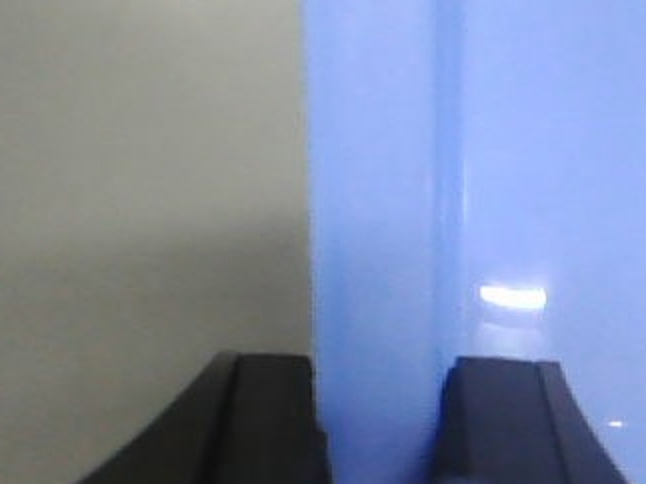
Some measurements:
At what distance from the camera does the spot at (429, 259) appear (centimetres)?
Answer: 12.2
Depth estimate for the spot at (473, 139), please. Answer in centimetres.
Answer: 17.1
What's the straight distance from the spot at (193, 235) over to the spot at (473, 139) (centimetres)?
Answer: 89.1
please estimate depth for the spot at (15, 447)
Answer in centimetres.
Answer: 97.7
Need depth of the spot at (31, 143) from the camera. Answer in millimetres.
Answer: 1164
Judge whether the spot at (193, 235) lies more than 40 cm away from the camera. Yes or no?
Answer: yes
